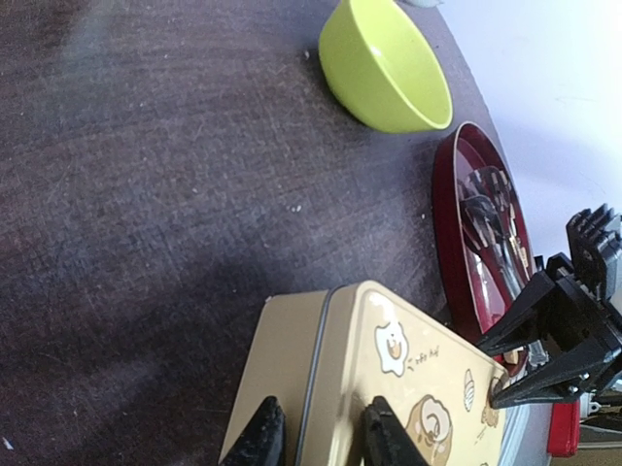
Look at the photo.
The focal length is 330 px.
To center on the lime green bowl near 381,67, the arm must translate right.
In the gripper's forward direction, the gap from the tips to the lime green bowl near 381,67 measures 4.4 inches.
